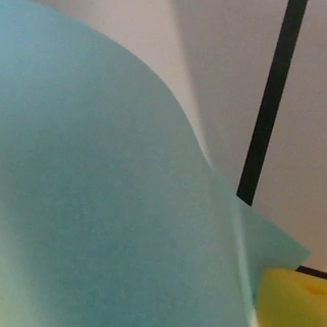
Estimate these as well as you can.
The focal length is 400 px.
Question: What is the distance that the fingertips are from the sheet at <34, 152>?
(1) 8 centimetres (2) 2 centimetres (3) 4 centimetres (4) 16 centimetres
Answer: 3

